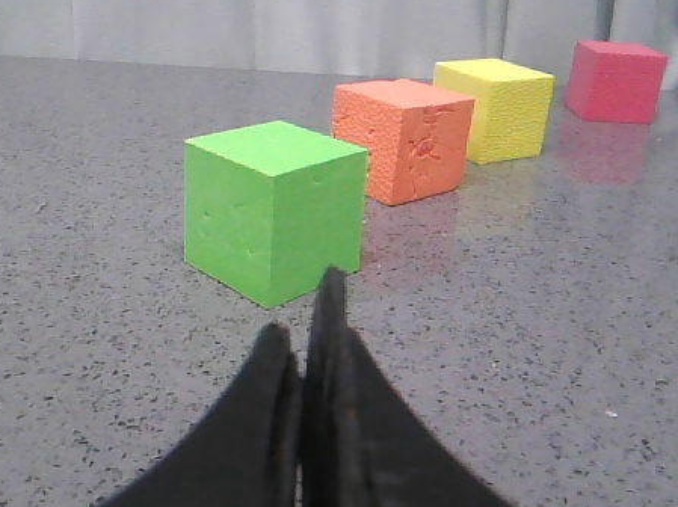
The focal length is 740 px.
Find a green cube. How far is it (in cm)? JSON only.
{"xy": [277, 187], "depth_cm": 29.8}
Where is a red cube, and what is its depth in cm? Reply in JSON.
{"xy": [615, 77], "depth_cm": 63.3}
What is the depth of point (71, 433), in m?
0.238
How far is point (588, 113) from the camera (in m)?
0.648
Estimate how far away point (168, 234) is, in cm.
38.2
